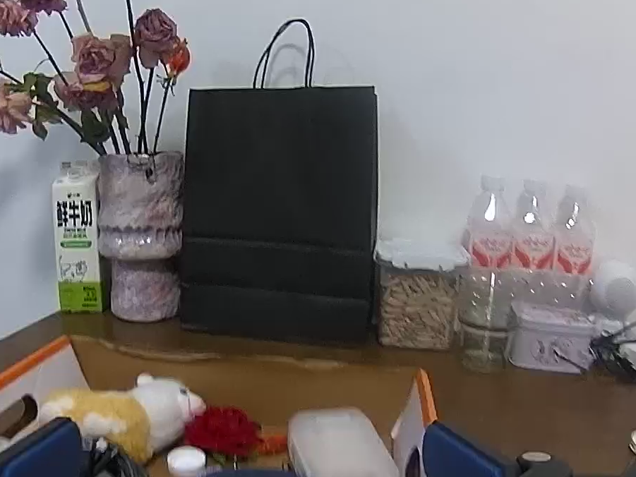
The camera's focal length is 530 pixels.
length of the red flower at (223,430): 0.058 m.
3D distance between the white container at (337,449) and the red flower at (223,430): 0.095 m.
the white container at (337,449) range from camera: 0.365 m.
